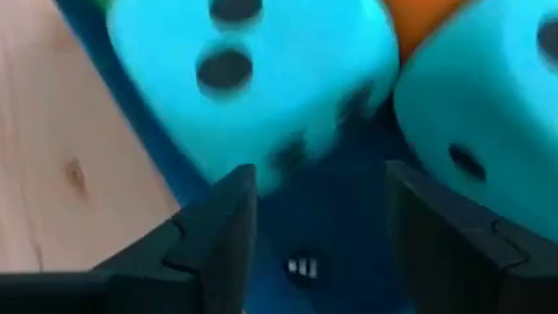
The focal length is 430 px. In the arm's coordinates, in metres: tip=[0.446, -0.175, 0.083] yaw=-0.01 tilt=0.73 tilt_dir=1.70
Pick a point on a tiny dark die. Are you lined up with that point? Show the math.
Tiny dark die: at (303, 266)
Where the gripper would land if lowered straight down: (336, 222)
Gap right in the picture ≈ -0.015 m
Gap up in the picture ≈ -0.018 m
Picture right, in the arm's axes = (cos(yaw), sin(yaw)) = (cos(-0.01), sin(-0.01)) = (1.000, -0.010)
Picture up, in the arm's axes = (-sin(yaw), cos(yaw)) = (0.010, 1.000)
Move = gap right × picture right + gap up × picture up = -0.015 × (1.000, -0.010) + (-0.018) × (0.010, 1.000) = (-0.015, -0.018) m
Goal = tip + move = (0.446, -0.175) + (-0.015, -0.018) = (0.431, -0.193) m
Length of the move = √((-0.015)² + (-0.018)²) = 0.023 m
Lined up (within 0.02 m)? 0.023 ≥ 0.02, so no
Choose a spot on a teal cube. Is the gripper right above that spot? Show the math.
Teal cube: at (245, 25)
Where the gripper would land if lowered straight down: (336, 222)
Gap right in the picture ≈ -0.024 m
Gap up in the picture ≈ 0.049 m
Picture right, in the arm's axes = (cos(yaw), sin(yaw)) = (cos(-0.01), sin(-0.01)) = (1.000, -0.010)
Picture up, in the arm's axes = (-sin(yaw), cos(yaw)) = (0.010, 1.000)
Move = gap right × picture right + gap up × picture up = -0.024 × (1.000, -0.010) + 0.049 × (0.010, 1.000) = (-0.024, 0.049) m
Goal = tip + move = (0.446, -0.175) + (-0.024, 0.049) = (0.422, -0.126) m
Length of the move = √((-0.024)² + 0.049²) = 0.055 m
Lined up (within 0.02 m)? 0.055 ≥ 0.02, so no
